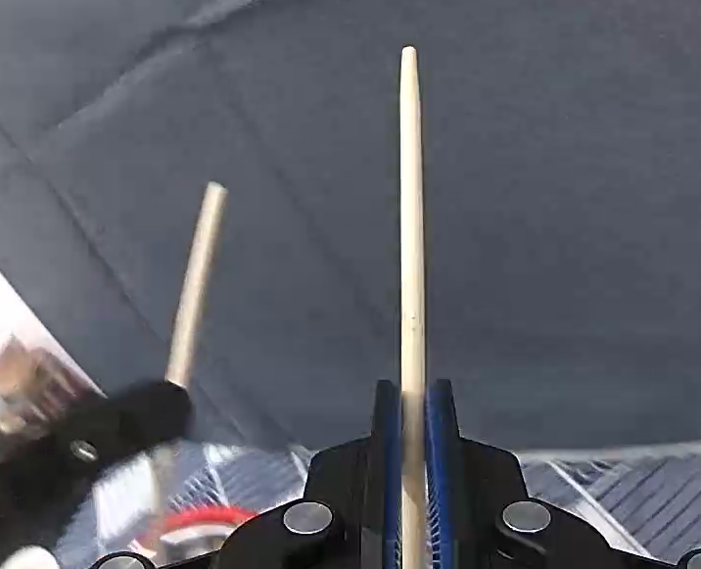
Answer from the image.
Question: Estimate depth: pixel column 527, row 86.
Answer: 20.3cm

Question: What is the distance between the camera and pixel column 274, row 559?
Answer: 7.0cm

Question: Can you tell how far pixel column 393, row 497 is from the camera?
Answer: 8.8cm

